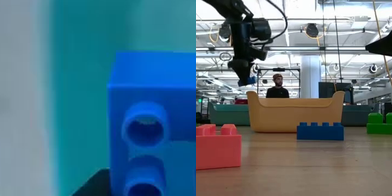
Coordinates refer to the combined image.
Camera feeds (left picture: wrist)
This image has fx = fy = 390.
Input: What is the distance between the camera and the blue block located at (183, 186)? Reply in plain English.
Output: The blue block located at (183, 186) lies at roughly 8.5 centimeters from the camera.
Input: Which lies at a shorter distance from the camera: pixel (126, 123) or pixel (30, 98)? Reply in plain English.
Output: Between pixel (126, 123) and pixel (30, 98), the lens is nearest to pixel (126, 123).
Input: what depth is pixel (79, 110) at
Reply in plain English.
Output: The depth of pixel (79, 110) is 22.5 centimeters.
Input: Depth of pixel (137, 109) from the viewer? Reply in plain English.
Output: The estimated depth of pixel (137, 109) from the camera is 7.7 centimeters.
